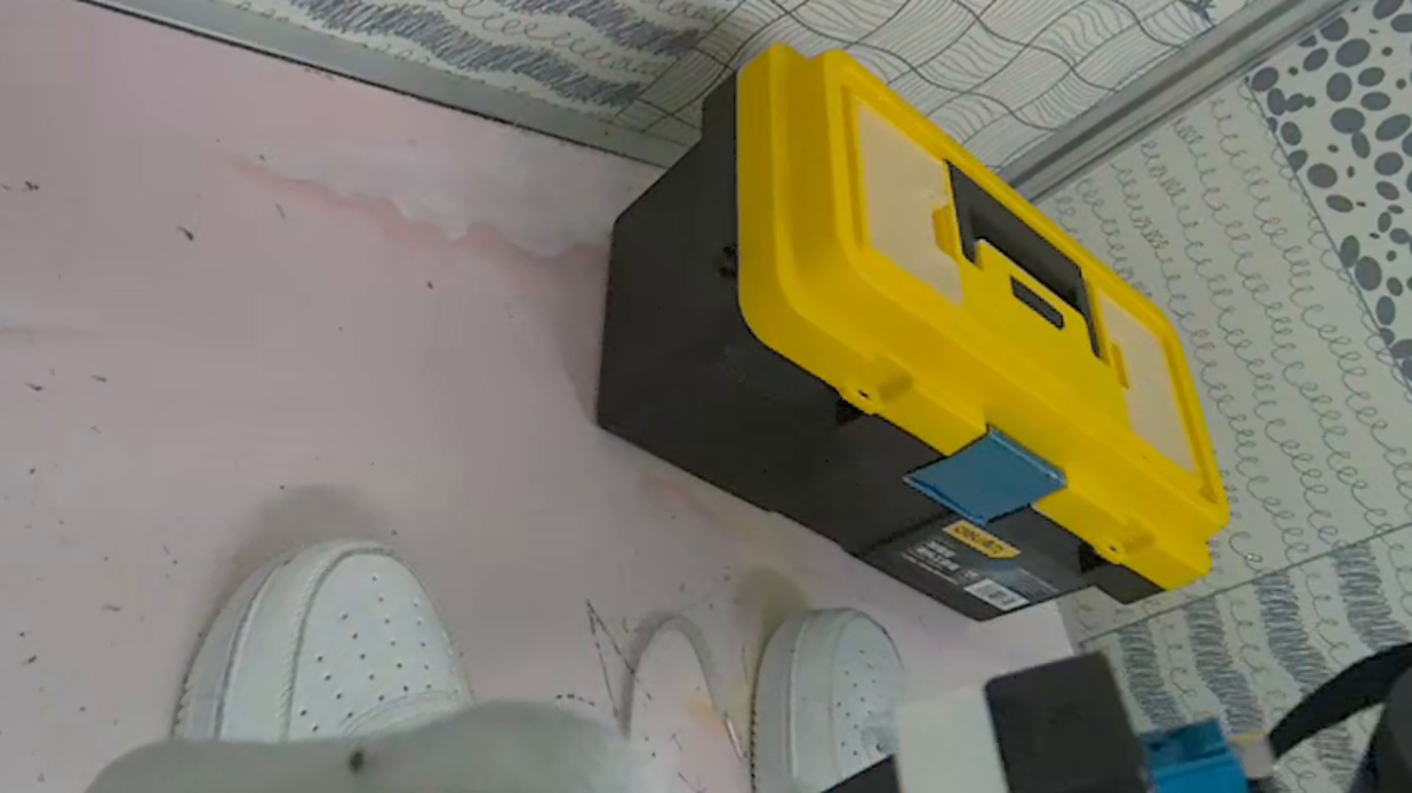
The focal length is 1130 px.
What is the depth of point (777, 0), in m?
0.694
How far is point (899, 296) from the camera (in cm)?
51.0
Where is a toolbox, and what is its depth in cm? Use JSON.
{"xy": [879, 348], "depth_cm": 51.8}
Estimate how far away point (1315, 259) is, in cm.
81.1
